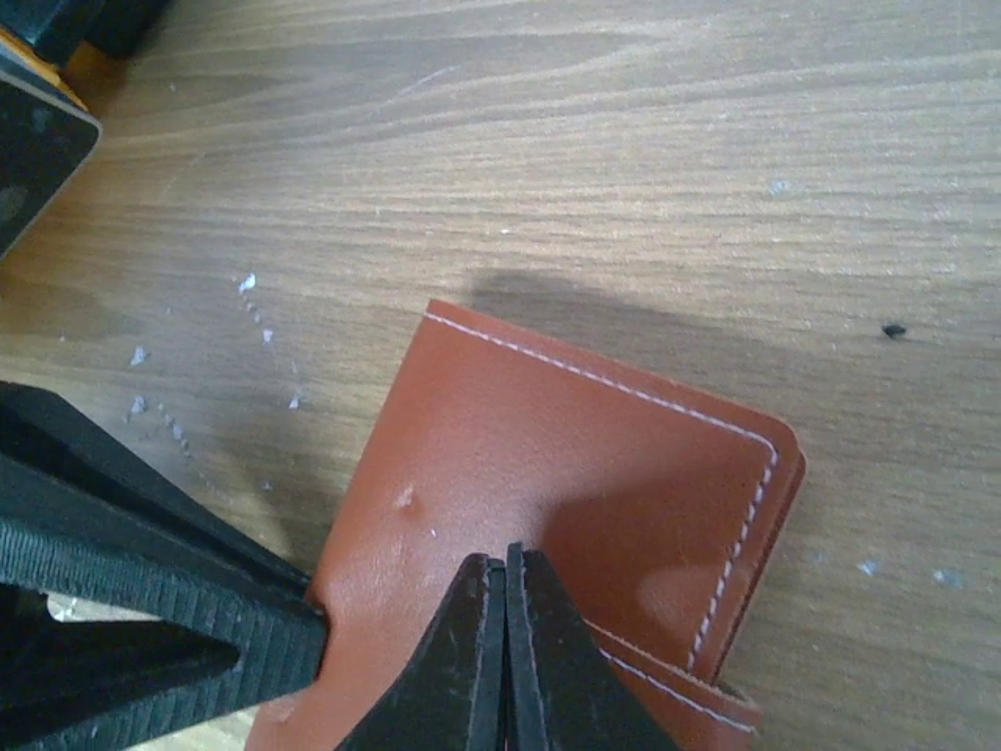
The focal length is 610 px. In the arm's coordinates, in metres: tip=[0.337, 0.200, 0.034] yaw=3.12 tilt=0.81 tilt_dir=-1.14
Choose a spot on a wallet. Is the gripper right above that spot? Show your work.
Wallet: pixel (648, 484)
Where the gripper would land: (557, 578)
Error right in the image ≈ 0.022 m
Error up in the image ≈ 0.015 m
Image right, in the arm's axes = (cos(yaw), sin(yaw)) = (cos(3.12), sin(3.12)) = (-1.000, 0.022)
Image up, in the arm's axes = (-sin(yaw), cos(yaw)) = (-0.022, -1.000)
Move = error right × image right + error up × image up = 0.022 × (-1.000, 0.022) + 0.015 × (-0.022, -1.000) = (-0.022, -0.015) m
New position = tip + move = (0.337, 0.200) + (-0.022, -0.015) = (0.315, 0.185) m
Distance to move = √((-0.022)² + (-0.015)²) = 0.027 m
Lined up (within 0.02 m)? 0.027 ≥ 0.02, so no
